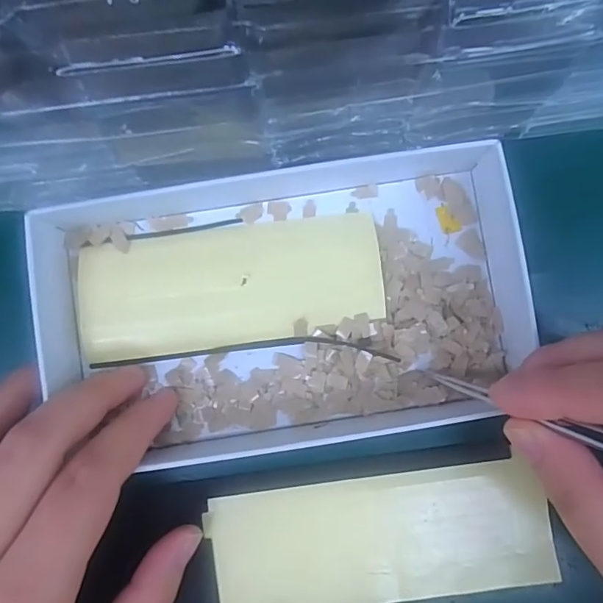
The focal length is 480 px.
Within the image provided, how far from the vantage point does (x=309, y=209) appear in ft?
0.646

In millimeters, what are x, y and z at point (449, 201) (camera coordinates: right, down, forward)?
(61, -41, 197)

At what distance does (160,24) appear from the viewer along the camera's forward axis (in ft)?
0.394

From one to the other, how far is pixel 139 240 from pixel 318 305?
3.05 inches

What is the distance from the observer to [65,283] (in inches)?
7.40

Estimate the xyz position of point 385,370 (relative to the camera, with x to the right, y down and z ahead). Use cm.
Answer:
(3.3, 2.7, 19.0)

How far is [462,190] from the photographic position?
19.6cm

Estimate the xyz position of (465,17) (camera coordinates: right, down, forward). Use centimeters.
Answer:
(4.5, -7.8, 13.3)

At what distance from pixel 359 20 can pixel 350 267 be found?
87 millimetres

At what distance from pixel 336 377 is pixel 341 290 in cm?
3.5

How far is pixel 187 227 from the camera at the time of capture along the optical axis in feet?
0.646

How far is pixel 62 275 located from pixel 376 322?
12.4 cm

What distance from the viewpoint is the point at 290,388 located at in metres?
0.191

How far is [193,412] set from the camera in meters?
0.191

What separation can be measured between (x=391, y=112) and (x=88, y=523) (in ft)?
0.526

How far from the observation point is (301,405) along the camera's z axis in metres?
0.191

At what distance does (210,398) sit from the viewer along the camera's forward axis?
7.47 inches

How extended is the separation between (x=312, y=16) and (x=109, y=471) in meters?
0.149
